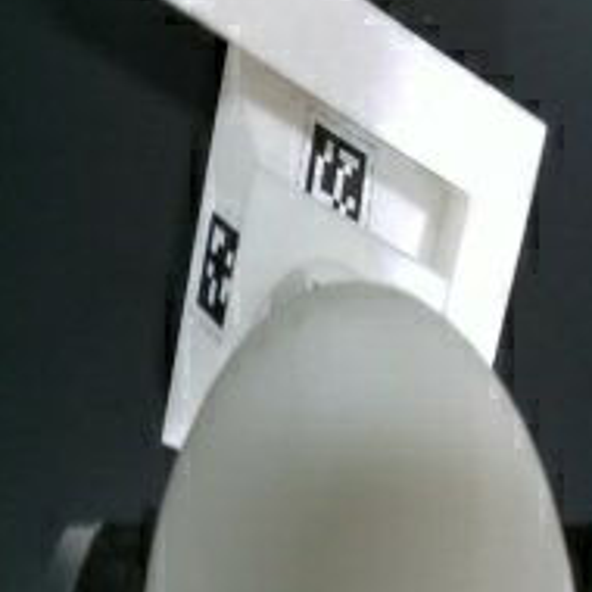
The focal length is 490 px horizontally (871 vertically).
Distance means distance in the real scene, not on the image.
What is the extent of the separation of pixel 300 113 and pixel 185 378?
69mm

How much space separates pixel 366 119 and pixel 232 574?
0.114m

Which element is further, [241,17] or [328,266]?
[241,17]

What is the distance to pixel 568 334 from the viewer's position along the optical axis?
0.205 metres

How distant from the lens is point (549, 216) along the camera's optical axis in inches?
7.79

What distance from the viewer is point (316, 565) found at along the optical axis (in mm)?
66

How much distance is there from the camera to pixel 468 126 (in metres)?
0.164

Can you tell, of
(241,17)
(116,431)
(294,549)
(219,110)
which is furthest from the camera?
(116,431)

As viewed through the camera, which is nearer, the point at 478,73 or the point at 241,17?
the point at 241,17

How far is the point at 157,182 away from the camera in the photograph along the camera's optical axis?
0.618 ft

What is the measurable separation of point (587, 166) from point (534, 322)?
0.135 ft

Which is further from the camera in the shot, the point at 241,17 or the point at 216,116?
the point at 216,116

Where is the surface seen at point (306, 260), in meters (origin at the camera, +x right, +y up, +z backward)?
(0.003, 0.005, -0.129)

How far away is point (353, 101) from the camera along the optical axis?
0.160m

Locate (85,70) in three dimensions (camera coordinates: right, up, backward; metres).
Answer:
(-0.076, 0.046, -0.182)

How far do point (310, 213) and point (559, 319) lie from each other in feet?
0.434

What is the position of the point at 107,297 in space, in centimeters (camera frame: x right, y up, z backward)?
(-7.2, 0.0, -19.3)

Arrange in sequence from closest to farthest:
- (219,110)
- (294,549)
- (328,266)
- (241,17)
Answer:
(294,549) → (328,266) → (241,17) → (219,110)

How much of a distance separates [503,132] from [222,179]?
97mm

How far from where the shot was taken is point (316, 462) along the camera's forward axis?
0.068 m

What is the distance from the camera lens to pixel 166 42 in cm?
18.2

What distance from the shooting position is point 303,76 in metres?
0.158

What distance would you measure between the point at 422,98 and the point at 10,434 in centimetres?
17.0
